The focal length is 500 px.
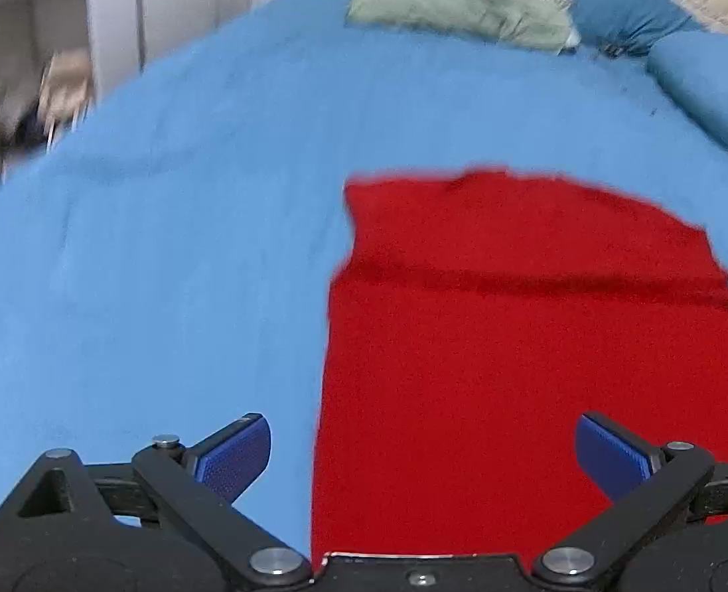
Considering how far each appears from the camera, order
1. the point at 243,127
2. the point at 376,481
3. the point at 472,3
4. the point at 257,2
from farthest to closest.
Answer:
the point at 257,2, the point at 472,3, the point at 243,127, the point at 376,481

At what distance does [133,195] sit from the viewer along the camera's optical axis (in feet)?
1.587

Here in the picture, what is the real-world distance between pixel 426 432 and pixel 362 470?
5.1 cm

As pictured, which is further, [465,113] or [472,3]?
[472,3]

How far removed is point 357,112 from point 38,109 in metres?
0.818

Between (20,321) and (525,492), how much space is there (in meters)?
0.410

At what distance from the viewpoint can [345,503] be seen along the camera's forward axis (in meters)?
0.267

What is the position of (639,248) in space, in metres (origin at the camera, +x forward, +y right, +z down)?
(0.466, 0.292, -0.053)

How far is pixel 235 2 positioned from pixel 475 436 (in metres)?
1.710

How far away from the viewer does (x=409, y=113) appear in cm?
69.2

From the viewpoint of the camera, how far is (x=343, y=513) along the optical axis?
0.861 ft

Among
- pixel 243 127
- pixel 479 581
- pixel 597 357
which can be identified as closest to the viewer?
pixel 479 581

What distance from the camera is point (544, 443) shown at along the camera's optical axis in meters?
0.301

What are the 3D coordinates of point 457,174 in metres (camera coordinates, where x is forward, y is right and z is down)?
(0.550, 0.106, -0.140)

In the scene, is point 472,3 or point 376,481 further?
point 472,3

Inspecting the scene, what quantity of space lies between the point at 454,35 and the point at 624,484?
1287 millimetres

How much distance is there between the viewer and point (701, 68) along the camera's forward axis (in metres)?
0.861

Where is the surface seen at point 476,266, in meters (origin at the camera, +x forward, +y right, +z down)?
(0.426, 0.098, -0.026)

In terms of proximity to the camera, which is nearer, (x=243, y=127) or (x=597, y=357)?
(x=597, y=357)

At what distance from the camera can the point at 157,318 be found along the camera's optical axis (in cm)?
36.4

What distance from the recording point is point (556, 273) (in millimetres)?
426

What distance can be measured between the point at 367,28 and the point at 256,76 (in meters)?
0.481

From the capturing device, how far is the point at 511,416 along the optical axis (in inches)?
12.48
